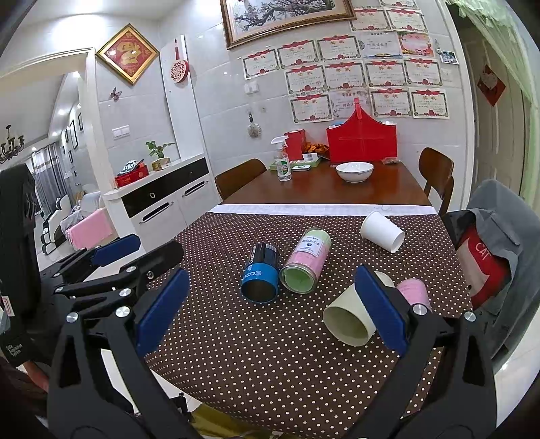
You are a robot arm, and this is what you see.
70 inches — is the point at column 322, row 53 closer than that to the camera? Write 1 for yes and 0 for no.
1
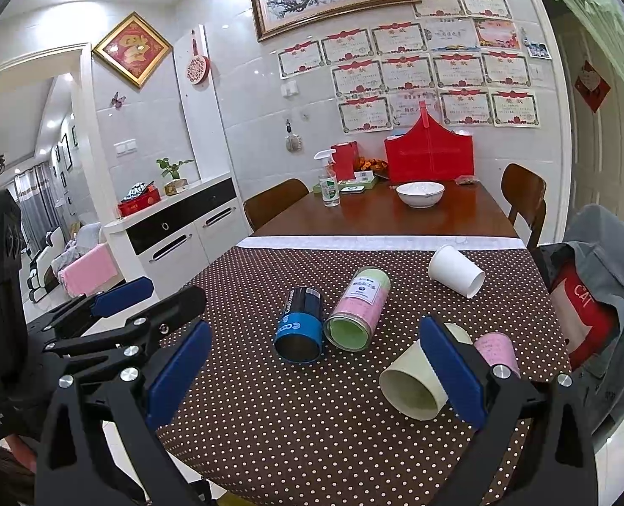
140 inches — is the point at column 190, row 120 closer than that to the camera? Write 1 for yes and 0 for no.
1
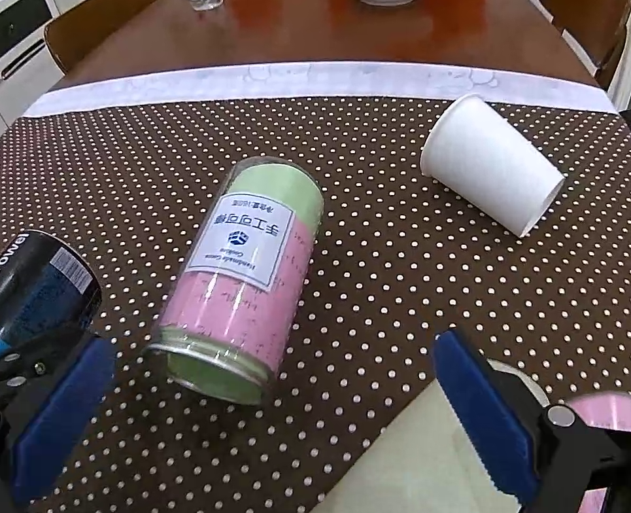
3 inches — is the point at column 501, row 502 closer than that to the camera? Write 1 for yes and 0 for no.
0
